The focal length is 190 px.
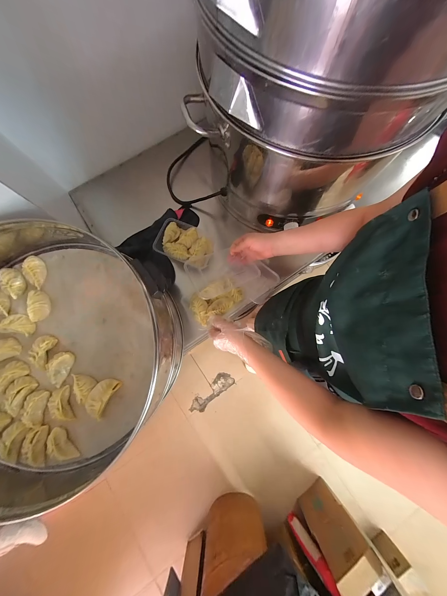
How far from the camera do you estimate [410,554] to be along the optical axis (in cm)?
109.9

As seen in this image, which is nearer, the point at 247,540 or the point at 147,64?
the point at 147,64

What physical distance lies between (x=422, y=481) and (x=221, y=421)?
4.308 ft

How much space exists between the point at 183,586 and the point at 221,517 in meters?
0.296

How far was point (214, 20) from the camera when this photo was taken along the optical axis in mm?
262

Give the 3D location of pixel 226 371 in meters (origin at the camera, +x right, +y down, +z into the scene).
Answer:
(0.019, 0.528, 1.360)

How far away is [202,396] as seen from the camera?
52.12 inches

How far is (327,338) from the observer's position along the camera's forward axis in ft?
1.073

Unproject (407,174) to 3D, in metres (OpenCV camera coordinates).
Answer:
(0.672, -0.452, 0.693)

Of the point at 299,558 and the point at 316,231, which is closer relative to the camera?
the point at 316,231

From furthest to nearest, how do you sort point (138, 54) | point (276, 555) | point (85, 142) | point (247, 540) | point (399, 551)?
point (399, 551) > point (247, 540) > point (276, 555) > point (85, 142) > point (138, 54)

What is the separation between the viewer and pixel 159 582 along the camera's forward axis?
44.48 inches

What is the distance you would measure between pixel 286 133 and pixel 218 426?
151.5 centimetres

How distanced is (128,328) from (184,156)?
2.042 ft

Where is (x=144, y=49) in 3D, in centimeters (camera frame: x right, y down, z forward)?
(-19.0, -59.7, 45.6)

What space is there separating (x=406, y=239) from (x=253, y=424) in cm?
144.5

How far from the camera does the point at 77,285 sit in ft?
1.497

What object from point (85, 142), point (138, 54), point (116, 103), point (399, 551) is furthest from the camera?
point (399, 551)

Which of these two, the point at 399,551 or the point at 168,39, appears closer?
the point at 168,39

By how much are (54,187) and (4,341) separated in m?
0.486

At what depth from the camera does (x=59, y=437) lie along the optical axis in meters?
0.393

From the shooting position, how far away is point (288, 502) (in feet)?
3.875

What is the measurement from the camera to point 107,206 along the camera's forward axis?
64.0 cm
